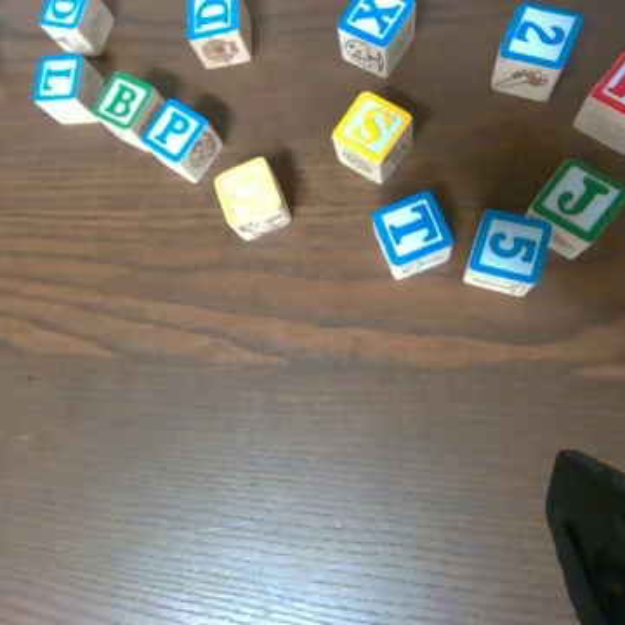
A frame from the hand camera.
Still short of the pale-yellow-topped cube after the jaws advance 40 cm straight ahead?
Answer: No.
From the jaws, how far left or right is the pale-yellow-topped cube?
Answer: Around 0.4 cm right.
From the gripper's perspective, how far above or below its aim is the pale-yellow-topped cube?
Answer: Jog 0.3 cm up.
